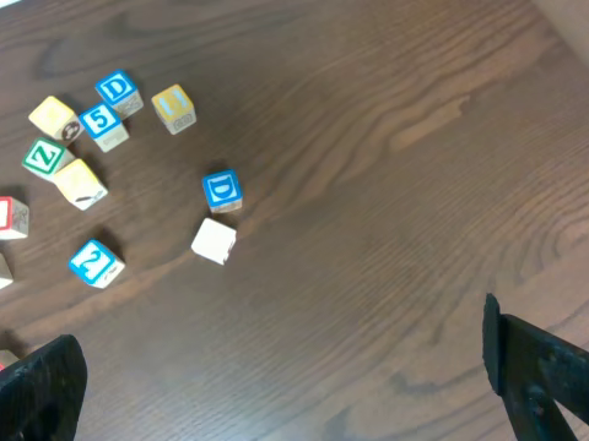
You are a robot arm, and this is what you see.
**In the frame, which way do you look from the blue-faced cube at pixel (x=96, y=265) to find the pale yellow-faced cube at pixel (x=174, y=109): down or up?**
Up

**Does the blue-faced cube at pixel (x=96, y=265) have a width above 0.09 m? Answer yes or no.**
No

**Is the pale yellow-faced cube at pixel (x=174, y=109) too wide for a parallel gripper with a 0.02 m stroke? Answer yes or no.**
Yes

